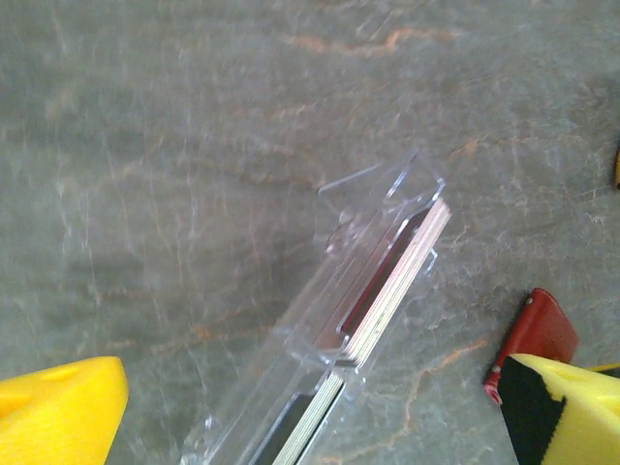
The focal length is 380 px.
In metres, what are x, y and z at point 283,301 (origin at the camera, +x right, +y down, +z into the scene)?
(-0.014, 0.043, 0.242)

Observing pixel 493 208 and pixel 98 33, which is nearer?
pixel 98 33

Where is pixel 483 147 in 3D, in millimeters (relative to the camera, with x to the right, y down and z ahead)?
(162, -78, 343)

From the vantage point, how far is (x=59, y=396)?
7.2cm

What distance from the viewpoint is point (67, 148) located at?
196 mm

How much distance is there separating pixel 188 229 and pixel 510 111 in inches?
12.77

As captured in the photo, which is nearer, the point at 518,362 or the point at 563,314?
the point at 518,362

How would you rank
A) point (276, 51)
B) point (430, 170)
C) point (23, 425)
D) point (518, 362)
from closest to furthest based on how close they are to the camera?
point (23, 425) < point (518, 362) < point (276, 51) < point (430, 170)

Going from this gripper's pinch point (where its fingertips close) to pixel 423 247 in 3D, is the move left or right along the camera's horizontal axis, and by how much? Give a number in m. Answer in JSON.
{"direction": "right", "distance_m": 0.052}

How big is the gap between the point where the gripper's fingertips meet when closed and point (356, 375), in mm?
181

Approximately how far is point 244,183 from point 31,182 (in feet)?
0.36

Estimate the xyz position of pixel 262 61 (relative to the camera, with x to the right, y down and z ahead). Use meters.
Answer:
(-0.029, -0.114, 0.252)

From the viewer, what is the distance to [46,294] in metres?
0.19

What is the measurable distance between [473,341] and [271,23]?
0.945 feet

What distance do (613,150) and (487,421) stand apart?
0.36 m

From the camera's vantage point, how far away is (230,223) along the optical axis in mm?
231

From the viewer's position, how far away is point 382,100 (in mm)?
295

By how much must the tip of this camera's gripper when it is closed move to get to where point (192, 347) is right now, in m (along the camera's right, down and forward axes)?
(-0.065, 0.030, 0.121)

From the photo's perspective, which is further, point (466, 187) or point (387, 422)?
point (466, 187)

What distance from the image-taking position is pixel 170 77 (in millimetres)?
224

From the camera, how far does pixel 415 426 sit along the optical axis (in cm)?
27.8

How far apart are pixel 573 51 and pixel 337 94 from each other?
336mm

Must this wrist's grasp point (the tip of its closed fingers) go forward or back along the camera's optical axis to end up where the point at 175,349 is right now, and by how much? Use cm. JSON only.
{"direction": "forward", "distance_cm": 11.7}

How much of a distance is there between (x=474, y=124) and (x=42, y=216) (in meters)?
0.33

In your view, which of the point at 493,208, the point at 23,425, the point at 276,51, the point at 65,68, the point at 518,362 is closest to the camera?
the point at 23,425

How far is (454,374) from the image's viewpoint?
0.986 ft

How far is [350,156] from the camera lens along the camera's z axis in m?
0.28
